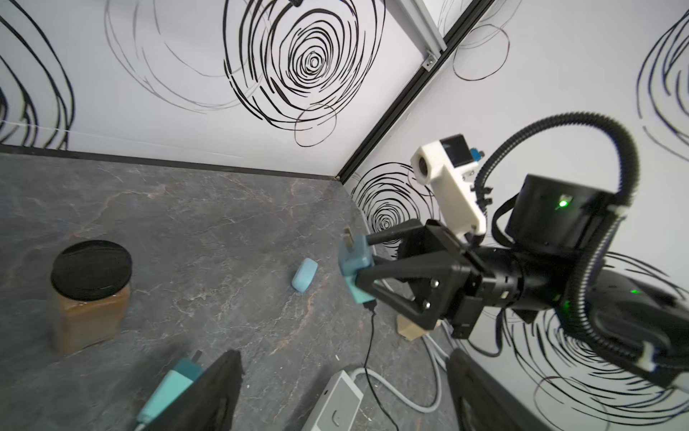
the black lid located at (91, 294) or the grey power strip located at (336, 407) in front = black lid
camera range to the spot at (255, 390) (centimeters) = 28.7
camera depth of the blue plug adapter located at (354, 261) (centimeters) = 21.3
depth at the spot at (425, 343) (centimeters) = 53.8
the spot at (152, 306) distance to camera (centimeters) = 27.4
